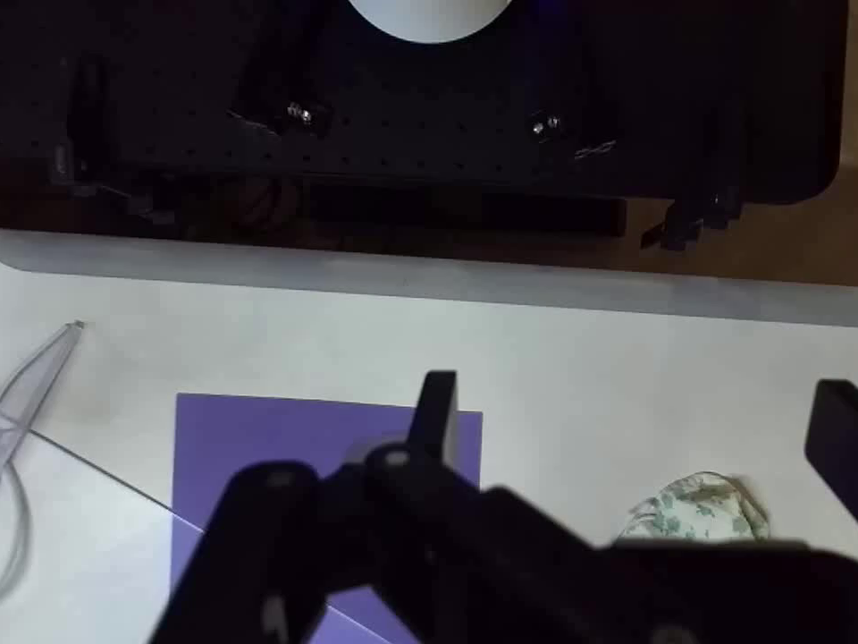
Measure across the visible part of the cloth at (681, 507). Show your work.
True span ≈ 11.2 cm
Opposite edges: (634, 507), (764, 507)
Apparent span = 764 - 634 = 130 px
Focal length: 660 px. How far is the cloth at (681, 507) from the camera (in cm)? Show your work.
Distance = focal length · true span / apparent span = 660 · 11.2 / 130 = 56.9 cm
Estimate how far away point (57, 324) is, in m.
0.553
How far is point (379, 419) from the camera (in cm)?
55.6
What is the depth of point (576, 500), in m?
0.559
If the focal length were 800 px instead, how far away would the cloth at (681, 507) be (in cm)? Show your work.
Distance = focal length · true span / apparent span = 800 · 11.2 / 130 = 68.9 cm
